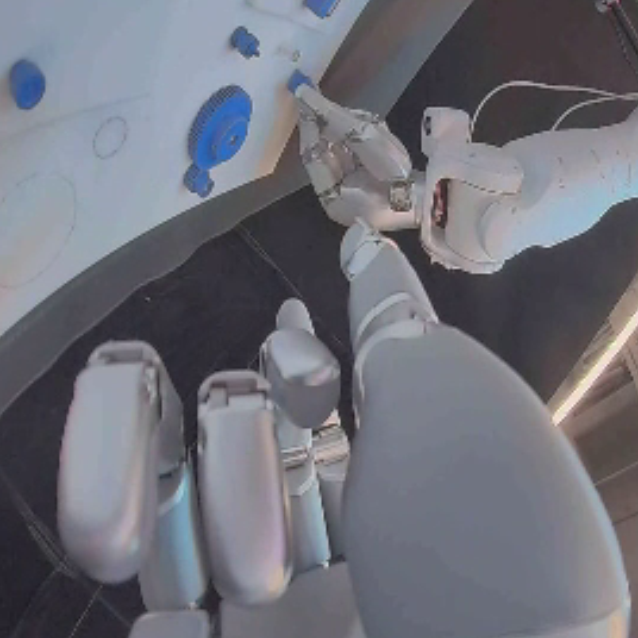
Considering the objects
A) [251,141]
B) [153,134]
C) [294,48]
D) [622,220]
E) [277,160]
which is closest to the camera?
[153,134]

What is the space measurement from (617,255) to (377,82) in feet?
3.835

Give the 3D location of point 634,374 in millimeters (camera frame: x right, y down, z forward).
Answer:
(2650, 304, 1830)

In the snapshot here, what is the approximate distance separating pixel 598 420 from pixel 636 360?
0.589 meters

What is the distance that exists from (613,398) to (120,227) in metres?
3.452

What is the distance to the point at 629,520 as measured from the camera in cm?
163.5

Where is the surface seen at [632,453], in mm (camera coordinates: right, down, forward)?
(2624, 861, 1743)

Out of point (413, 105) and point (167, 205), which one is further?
point (413, 105)

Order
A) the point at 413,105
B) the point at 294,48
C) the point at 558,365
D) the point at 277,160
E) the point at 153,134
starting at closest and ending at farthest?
the point at 153,134
the point at 294,48
the point at 277,160
the point at 413,105
the point at 558,365

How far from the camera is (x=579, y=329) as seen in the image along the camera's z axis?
104.7cm

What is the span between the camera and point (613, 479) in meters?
1.866

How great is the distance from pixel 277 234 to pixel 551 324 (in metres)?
1.070

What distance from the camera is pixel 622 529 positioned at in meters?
1.642

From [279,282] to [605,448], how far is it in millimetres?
3001

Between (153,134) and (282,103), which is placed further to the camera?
(282,103)

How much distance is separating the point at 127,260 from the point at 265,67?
179 millimetres

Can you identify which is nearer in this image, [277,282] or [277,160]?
[277,160]

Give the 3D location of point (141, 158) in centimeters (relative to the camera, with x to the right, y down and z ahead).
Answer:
(-12.8, -9.2, 20.6)

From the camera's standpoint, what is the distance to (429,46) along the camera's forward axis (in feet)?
1.858

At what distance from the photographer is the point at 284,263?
881 mm

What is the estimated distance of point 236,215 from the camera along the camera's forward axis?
0.438 m

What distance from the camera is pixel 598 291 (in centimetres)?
98.1

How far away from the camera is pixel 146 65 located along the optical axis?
0.157 m
